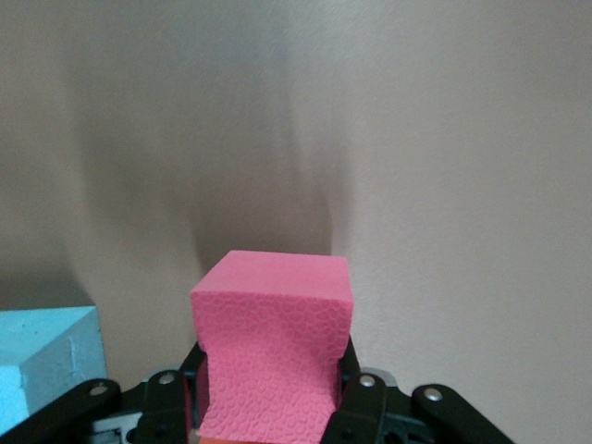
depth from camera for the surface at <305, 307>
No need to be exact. I'd estimate 122 mm.
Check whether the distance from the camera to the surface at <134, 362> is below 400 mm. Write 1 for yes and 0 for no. 1
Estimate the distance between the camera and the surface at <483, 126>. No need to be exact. The surface at <483, 126> sits about 194 mm away.
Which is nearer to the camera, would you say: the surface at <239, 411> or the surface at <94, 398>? The surface at <94, 398> is the nearer one.
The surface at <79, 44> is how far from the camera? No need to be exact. Roughly 182 mm from the viewpoint.
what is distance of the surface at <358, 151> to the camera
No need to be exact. Its depth is about 195 mm.
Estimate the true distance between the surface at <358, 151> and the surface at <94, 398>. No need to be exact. Approximately 158 mm.
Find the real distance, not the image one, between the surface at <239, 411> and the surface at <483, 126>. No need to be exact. I'd say 184 mm.
